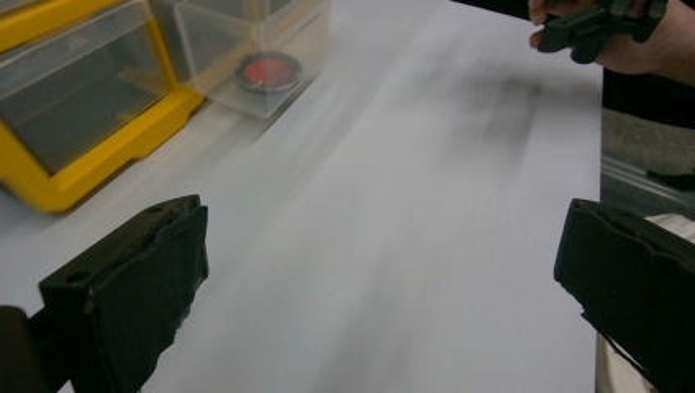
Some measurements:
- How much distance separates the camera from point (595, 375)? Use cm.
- Close to 21.2cm.
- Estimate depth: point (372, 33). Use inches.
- I'd say 17.6in.
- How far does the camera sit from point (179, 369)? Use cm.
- 19.6cm from the camera.
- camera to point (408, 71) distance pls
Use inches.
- 15.7in or so.
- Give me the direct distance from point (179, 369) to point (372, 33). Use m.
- Around 0.413m, point to point.
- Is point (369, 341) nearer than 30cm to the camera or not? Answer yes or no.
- Yes
